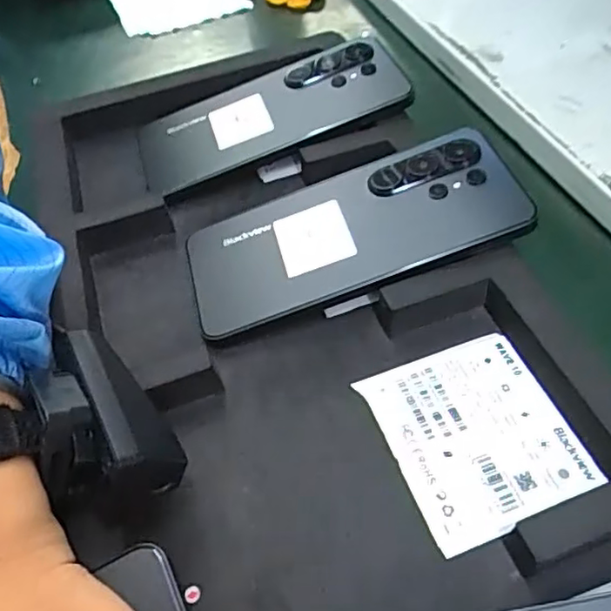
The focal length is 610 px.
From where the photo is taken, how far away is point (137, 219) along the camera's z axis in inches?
13.32

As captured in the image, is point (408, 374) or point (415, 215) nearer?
point (408, 374)

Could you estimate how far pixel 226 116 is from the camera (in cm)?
38.8

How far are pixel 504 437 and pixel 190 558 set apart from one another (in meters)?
0.136

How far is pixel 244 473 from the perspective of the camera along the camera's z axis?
256 mm

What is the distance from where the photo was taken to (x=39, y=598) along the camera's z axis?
0.172 m

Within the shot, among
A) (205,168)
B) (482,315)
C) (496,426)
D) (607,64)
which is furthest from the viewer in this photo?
(607,64)

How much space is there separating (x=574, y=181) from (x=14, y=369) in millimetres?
305

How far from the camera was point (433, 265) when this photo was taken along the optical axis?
0.945 ft

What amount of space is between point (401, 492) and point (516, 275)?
118 millimetres

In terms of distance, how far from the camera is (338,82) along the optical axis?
0.388 m

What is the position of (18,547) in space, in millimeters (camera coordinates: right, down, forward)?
(-85, 72, 180)

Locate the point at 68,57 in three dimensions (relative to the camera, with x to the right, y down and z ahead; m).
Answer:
(-0.202, -0.212, 0.517)

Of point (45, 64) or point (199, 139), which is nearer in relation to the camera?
point (199, 139)

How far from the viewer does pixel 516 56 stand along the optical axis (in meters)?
0.425

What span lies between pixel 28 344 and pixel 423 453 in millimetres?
163

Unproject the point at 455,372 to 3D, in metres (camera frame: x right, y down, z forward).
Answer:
(0.068, 0.031, 0.276)

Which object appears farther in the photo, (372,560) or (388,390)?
(388,390)

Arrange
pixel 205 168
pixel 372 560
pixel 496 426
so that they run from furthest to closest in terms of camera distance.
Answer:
pixel 205 168, pixel 496 426, pixel 372 560

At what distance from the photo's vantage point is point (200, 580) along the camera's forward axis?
0.229 m

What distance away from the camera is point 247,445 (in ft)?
0.861

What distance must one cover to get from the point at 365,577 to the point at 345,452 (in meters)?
0.051

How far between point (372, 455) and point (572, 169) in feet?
0.685
